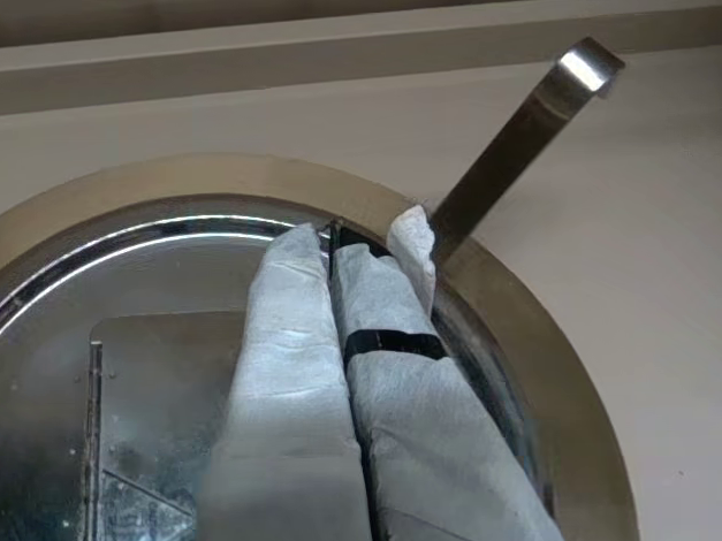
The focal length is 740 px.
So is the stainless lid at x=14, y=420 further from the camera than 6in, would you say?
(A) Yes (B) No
A
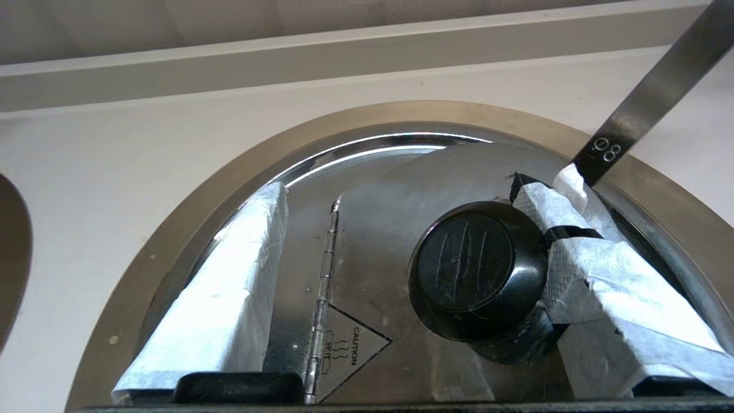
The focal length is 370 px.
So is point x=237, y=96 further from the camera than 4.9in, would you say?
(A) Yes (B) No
A
